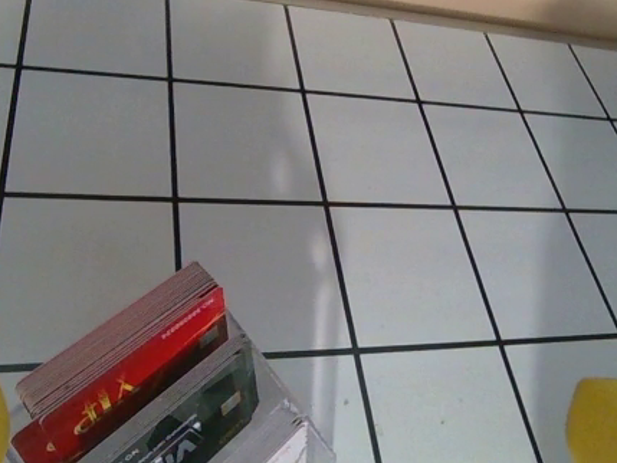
From the camera, how far is the spot at (567, 56)?
(a) 0.97 m (b) 0.19 m (c) 0.32 m (d) 0.56 m
d
Is the spot at (207, 245) more remote from the camera than the spot at (495, 144)?
(a) Yes (b) No
b
Given the spot at (565, 134) and the spot at (607, 384), return the one farther from the camera.
(a) the spot at (607, 384) (b) the spot at (565, 134)
b
Compute the depth of the spot at (243, 419) in camera coordinates.
(a) 0.52 m (b) 0.27 m (c) 0.14 m (d) 1.00 m
b
